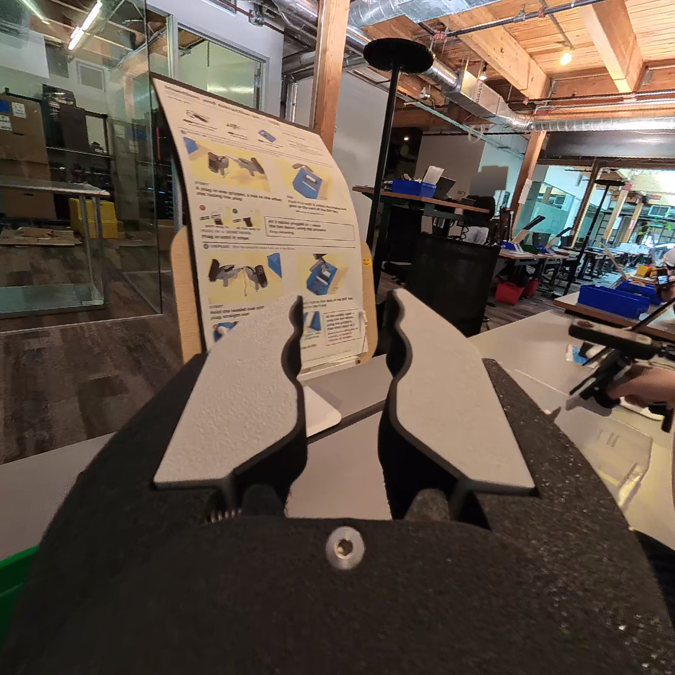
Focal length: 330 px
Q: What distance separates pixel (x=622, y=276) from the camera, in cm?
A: around 201.3 centimetres
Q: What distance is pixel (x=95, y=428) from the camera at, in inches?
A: around 59.8 inches
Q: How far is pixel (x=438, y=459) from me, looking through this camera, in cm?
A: around 6.7 centimetres
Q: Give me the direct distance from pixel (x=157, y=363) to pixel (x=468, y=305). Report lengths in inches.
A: around 73.2 inches
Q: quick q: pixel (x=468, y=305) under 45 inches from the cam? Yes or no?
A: no
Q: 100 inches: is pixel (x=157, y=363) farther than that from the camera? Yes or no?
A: no
